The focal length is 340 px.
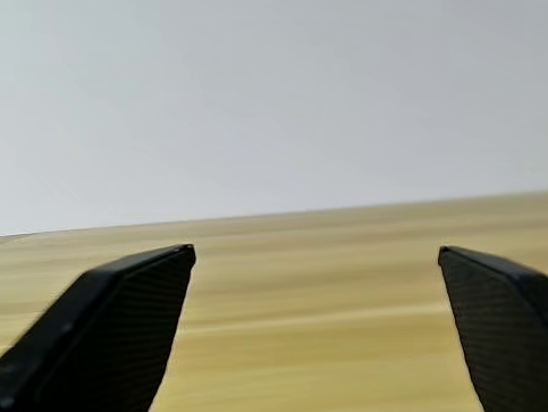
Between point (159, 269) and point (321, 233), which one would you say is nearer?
point (159, 269)

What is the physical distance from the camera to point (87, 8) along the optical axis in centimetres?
53.7

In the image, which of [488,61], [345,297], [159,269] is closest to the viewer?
[159,269]

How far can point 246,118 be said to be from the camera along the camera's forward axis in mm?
554

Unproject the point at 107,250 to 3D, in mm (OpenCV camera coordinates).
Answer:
(-239, 65, 526)

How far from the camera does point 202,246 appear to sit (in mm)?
506

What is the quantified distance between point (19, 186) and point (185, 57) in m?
0.352

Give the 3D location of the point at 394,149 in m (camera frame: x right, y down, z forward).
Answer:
(0.197, -0.093, 0.546)

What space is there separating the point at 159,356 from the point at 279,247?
38.7 cm

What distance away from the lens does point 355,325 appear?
0.922ft

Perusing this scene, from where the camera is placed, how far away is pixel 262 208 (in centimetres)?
59.2

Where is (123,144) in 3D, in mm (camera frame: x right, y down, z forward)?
(-238, -97, 580)

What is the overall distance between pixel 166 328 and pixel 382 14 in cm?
54.9

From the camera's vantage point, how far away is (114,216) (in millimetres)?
615

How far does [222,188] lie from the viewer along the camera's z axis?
589 mm

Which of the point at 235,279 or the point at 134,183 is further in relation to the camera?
the point at 134,183

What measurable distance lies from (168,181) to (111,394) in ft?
1.804

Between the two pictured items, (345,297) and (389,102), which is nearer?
(345,297)

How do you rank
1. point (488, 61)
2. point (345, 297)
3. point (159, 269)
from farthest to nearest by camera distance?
point (488, 61), point (345, 297), point (159, 269)

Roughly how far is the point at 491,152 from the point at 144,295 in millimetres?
605

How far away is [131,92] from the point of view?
55.8 centimetres

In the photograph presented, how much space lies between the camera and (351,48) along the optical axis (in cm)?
51.4

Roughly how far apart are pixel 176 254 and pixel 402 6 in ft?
1.794
